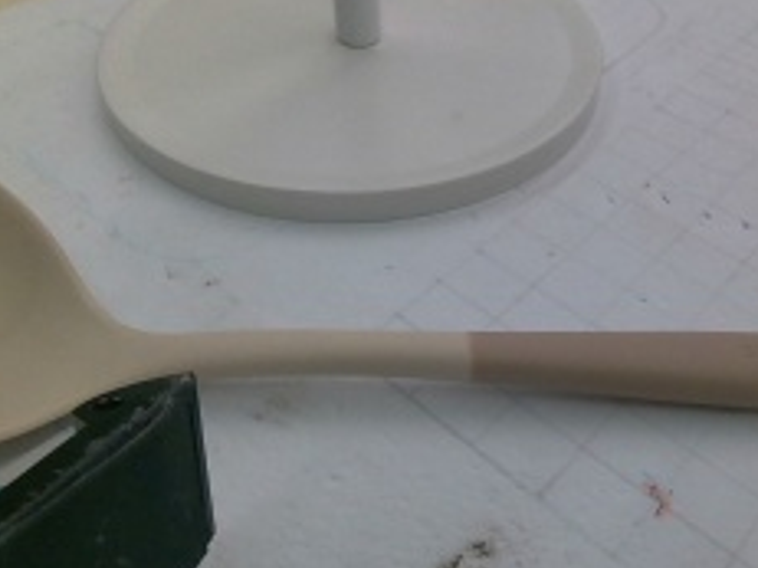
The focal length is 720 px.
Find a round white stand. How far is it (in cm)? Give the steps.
Location: (303, 126)
Endpoints: (103, 95), (592, 95)
Span in pixels = 592 − 103 = 489 px
Physical span ≈ 19.4 cm
Depth = focal length × physical span ÷ span in pixels = 720 × 19.4 ÷ 489 = 28.6 cm
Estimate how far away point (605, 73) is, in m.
0.32
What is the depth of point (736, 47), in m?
0.34
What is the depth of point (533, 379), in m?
0.20
